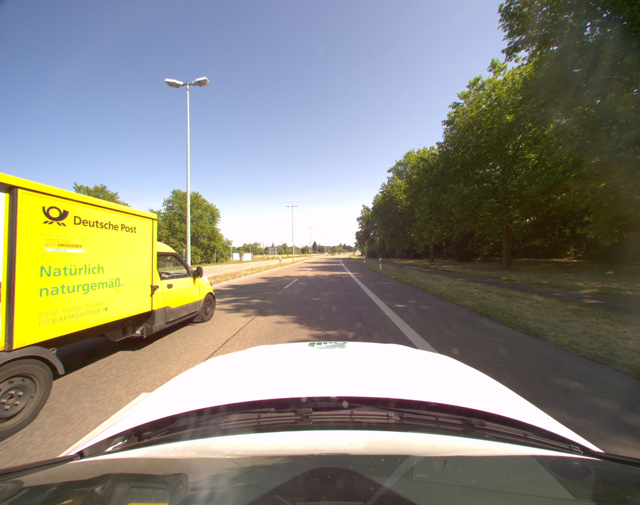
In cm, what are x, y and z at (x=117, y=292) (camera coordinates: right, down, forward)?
(-279, 55, 323)

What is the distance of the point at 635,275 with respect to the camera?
13622 millimetres

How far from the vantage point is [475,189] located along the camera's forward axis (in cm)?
1762

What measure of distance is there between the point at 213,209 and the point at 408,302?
55.5 m

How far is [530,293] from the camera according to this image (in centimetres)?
815

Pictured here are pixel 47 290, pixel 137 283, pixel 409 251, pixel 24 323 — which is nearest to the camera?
pixel 24 323

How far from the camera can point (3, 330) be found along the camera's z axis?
2.00 metres

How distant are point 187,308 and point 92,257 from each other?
7.80 ft

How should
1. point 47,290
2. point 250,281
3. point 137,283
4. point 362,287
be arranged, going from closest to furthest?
point 47,290, point 137,283, point 362,287, point 250,281

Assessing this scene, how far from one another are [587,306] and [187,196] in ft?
50.5

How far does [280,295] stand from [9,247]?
7.18 metres

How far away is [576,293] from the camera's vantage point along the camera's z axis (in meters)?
8.63

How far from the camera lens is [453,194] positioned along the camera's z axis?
785 inches

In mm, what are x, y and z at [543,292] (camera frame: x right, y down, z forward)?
(8244, 1537, 9004)

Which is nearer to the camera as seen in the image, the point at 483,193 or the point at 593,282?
the point at 593,282

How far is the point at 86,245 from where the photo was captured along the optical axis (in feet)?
8.90

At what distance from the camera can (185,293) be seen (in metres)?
4.73

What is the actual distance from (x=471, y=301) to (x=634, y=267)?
22.0 m

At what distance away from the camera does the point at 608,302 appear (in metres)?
7.15

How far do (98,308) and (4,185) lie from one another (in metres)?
1.42

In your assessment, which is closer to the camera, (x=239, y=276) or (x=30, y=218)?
(x=30, y=218)

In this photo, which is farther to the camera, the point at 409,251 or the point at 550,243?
the point at 409,251

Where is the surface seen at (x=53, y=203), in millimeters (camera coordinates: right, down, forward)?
(-2708, -470, 2396)
